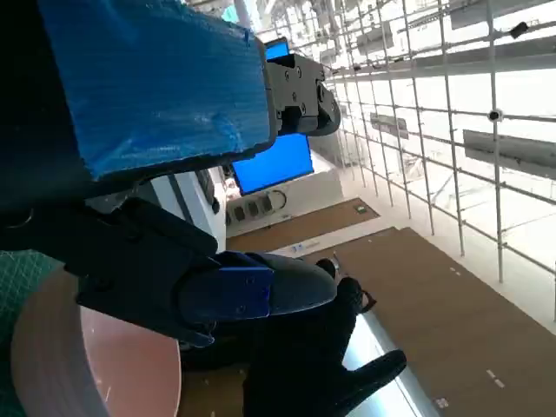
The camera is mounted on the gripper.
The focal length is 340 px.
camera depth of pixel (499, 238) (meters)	3.14
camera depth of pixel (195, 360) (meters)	2.34
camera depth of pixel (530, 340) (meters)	2.05
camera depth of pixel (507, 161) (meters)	2.82
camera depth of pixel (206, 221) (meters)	1.24
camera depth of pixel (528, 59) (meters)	2.34
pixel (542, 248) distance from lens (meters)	2.79
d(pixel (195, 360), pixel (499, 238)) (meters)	2.86
